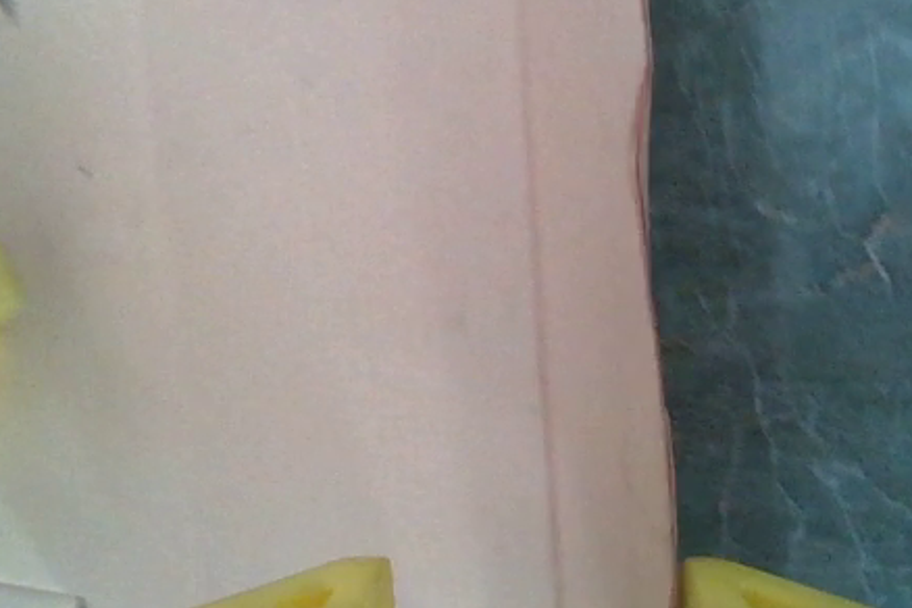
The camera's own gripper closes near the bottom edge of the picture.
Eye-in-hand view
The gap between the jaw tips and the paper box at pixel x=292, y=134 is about 106mm.
